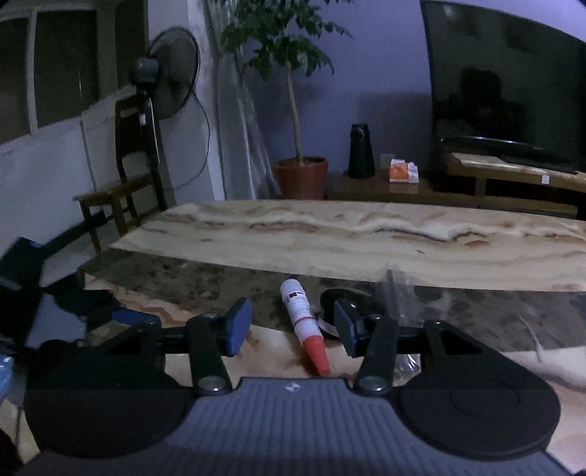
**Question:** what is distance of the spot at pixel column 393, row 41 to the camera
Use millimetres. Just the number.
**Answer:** 1073

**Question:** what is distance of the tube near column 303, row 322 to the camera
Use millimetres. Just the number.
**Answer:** 247

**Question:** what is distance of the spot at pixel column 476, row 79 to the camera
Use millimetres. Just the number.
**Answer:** 801

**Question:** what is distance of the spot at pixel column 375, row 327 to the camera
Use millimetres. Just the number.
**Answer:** 86

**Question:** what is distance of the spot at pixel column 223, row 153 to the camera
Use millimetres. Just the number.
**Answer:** 1258

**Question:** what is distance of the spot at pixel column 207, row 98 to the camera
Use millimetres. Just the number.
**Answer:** 1116

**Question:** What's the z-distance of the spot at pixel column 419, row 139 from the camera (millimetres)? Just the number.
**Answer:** 1260

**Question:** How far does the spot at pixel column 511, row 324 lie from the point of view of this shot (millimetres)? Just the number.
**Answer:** 214

